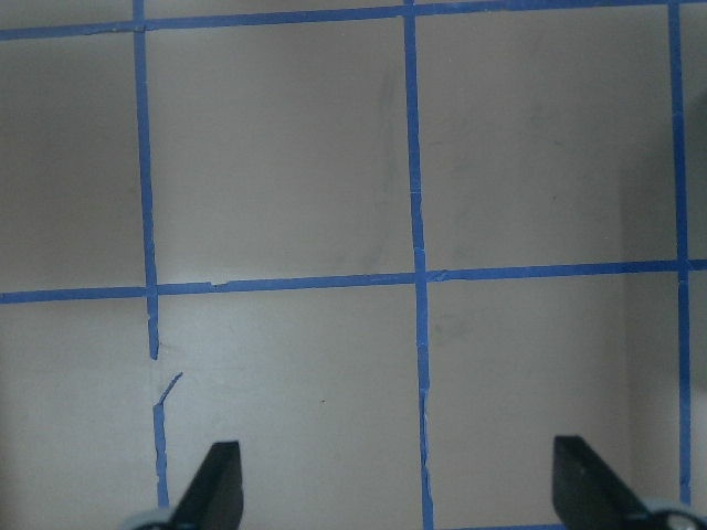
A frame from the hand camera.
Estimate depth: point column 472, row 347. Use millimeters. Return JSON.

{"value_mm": 471}

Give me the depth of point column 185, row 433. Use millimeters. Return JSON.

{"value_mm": 476}

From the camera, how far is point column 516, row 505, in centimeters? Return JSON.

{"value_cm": 47.7}

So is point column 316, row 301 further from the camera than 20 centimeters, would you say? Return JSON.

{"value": true}

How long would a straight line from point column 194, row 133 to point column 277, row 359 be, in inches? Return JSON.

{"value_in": 8.7}

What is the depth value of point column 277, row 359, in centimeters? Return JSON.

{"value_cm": 47.3}

